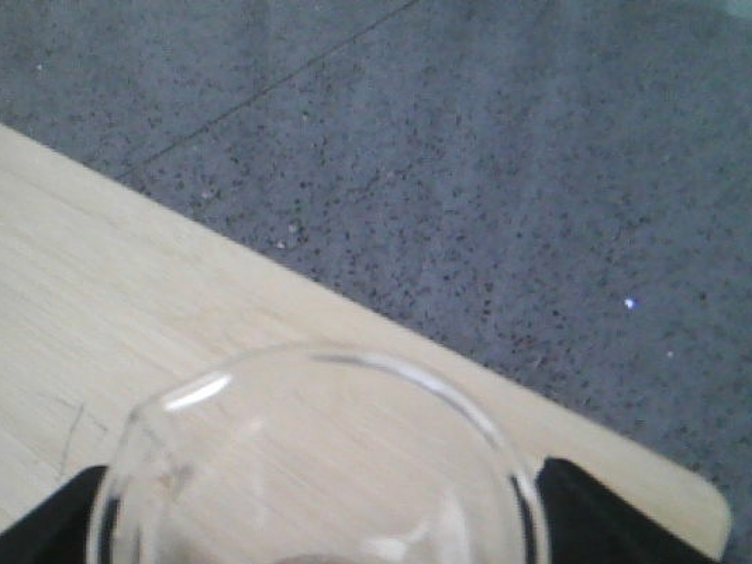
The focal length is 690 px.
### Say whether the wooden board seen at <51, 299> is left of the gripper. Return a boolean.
true

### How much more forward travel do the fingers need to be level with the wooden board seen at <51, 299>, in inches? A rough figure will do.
3 inches

